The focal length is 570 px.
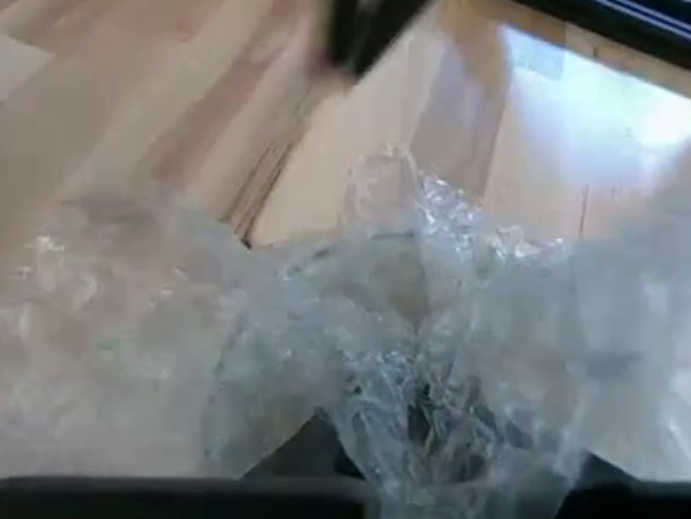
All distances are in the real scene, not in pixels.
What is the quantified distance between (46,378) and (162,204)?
84 mm

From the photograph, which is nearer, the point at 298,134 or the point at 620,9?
the point at 298,134

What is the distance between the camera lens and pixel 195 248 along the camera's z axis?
227mm

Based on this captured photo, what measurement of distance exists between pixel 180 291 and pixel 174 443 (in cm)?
5.8

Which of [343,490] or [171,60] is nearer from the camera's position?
[343,490]

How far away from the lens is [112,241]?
8.78 inches

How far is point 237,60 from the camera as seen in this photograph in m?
0.301

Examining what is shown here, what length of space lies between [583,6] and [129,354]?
0.368 meters

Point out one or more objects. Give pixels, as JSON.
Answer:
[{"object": "bubble wrap", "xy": [434, 481]}]

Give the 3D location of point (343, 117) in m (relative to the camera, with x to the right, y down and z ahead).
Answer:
(-0.001, -0.072, 0.292)

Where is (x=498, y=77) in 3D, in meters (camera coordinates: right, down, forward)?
(0.092, -0.109, 0.341)

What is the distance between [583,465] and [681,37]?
1.355 feet

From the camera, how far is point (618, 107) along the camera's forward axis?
349 millimetres

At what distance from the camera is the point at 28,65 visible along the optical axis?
0.875 feet

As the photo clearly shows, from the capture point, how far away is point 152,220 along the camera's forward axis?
0.232 metres

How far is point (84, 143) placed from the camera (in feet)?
0.814

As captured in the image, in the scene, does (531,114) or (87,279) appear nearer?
(87,279)

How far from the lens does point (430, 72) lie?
330 millimetres
